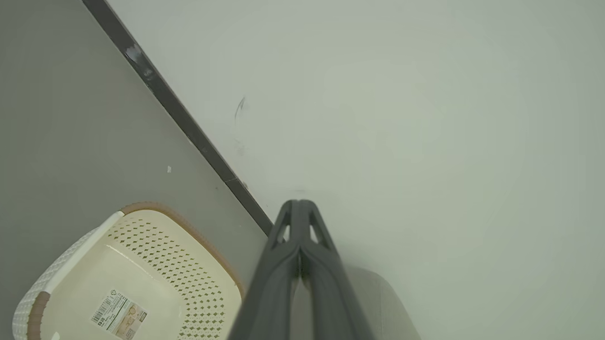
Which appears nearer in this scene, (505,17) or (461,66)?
(505,17)

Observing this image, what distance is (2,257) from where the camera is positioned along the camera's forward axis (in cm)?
33.1

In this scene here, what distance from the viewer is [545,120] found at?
0.48 metres

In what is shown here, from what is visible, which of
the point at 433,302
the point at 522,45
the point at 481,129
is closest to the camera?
the point at 522,45

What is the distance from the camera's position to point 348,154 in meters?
0.62

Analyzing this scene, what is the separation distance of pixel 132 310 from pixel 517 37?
0.77 meters

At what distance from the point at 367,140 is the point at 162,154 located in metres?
0.45

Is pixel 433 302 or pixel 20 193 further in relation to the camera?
pixel 433 302

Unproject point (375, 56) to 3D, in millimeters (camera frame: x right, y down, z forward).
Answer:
(132, -203, 491)

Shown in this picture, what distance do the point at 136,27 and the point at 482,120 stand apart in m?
0.71

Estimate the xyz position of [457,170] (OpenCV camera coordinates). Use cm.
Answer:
(33.3, 0.0, 58.5)

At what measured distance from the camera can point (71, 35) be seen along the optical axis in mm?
491

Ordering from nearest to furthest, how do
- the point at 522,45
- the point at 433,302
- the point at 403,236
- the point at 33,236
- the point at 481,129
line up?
the point at 33,236 < the point at 522,45 < the point at 481,129 < the point at 403,236 < the point at 433,302

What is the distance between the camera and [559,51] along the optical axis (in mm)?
417

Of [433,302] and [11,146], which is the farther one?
[433,302]

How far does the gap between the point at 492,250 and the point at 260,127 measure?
659 mm

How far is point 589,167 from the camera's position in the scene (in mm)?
510

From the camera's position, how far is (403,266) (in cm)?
80.0

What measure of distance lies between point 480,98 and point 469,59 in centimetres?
7.9

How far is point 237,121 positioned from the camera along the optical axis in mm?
631

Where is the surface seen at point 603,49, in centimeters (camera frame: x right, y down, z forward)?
(47.2, -18.9, 39.7)

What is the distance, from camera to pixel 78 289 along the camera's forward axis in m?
0.39

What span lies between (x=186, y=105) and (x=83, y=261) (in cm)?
37.5
